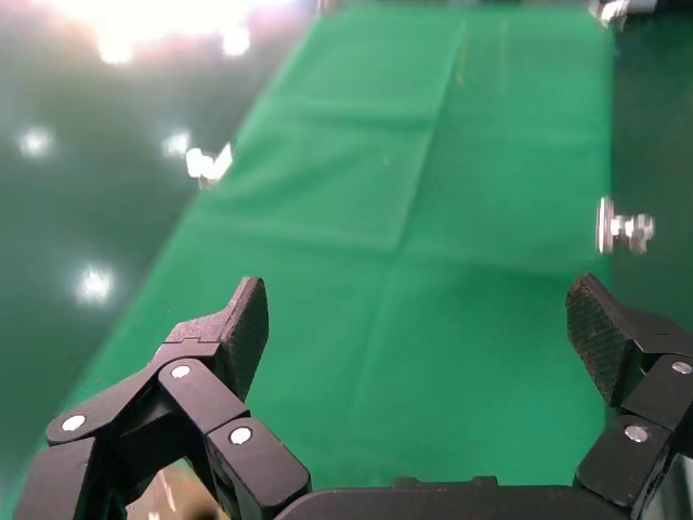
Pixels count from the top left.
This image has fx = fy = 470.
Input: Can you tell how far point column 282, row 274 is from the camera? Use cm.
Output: Approx. 63.1 cm.
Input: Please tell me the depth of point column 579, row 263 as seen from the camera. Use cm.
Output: Approx. 57.3 cm.
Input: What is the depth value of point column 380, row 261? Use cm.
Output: Approx. 62.0 cm.
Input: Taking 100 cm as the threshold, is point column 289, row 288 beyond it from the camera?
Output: No.
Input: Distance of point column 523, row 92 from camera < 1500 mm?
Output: Yes.
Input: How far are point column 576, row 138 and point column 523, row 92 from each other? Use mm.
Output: Approx. 134 mm.
